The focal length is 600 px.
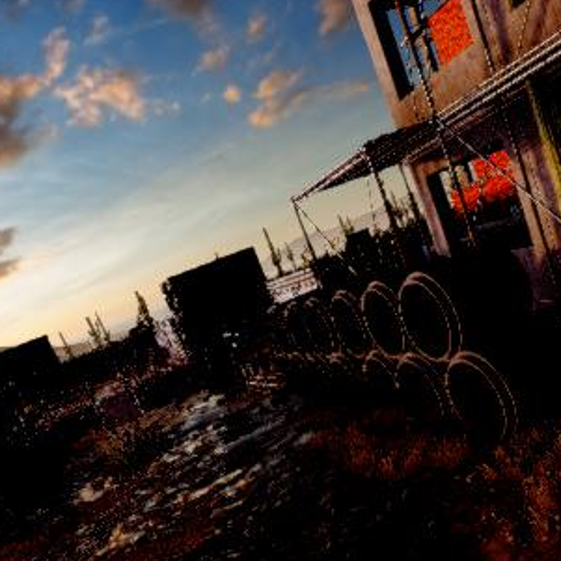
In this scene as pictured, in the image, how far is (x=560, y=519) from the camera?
4683 mm

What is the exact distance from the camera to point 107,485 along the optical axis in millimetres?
13432

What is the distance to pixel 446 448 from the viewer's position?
6764 mm

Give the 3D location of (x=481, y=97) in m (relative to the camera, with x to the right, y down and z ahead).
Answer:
(3.42, -2.93, 10.45)

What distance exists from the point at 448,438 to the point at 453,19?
43.1 metres

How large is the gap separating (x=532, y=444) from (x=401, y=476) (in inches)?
66.3

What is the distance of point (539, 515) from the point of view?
4.77 m

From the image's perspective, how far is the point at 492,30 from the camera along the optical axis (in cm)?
1153

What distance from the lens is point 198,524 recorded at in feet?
27.4

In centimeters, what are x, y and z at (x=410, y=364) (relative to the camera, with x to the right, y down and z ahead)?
(195, 129, 861)

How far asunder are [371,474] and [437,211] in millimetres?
8790

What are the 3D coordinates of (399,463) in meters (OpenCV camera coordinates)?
(1.54, 2.38, 7.28)

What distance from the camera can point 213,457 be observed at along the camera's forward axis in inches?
475

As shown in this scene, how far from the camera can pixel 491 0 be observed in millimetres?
11383

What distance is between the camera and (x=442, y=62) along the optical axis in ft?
153
